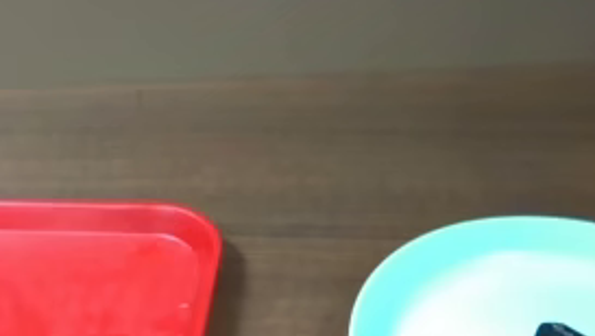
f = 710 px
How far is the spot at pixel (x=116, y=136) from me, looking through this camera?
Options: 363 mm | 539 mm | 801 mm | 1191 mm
539 mm
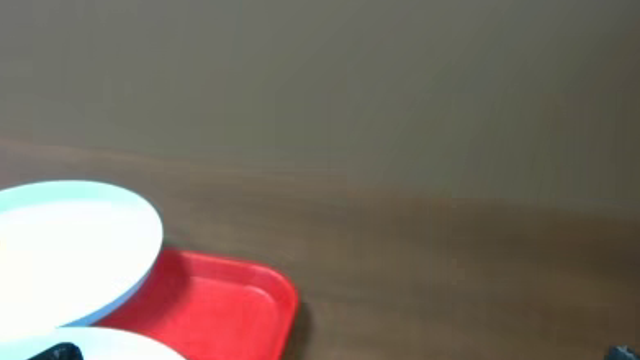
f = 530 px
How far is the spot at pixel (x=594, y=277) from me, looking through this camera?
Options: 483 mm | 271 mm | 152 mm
483 mm
